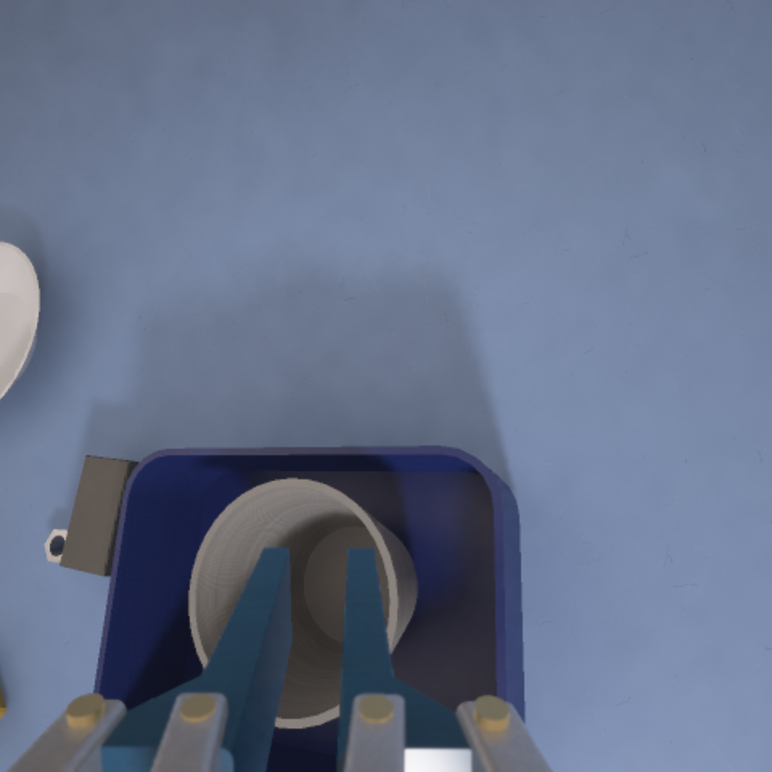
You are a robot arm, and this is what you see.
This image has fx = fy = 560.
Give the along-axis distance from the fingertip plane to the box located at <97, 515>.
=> Close to 182 millimeters.
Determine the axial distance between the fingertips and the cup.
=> Around 144 millimeters forward.
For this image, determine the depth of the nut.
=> Around 354 millimeters.
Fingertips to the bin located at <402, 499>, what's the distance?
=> It measures 156 millimeters.
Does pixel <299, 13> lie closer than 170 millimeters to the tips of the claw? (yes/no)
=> no
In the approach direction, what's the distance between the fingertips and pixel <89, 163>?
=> That'd be 347 millimeters.
